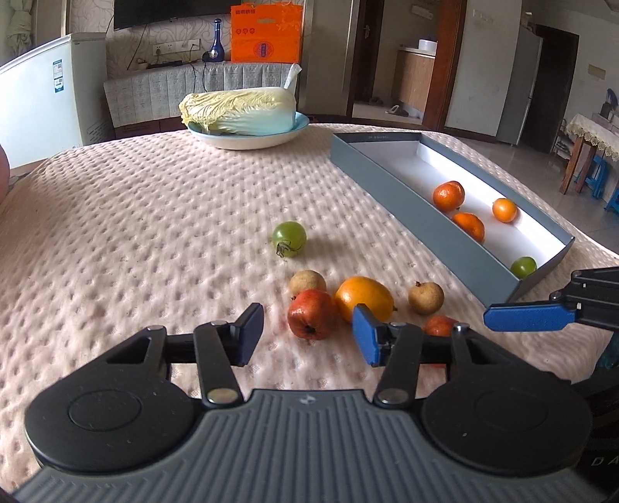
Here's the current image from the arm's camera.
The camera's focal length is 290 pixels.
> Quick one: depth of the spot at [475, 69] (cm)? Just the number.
204.0
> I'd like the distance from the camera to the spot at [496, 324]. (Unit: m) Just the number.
0.145
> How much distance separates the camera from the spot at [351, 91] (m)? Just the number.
2.044
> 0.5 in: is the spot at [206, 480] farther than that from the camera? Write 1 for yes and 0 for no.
1
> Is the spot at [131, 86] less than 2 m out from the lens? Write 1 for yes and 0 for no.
1
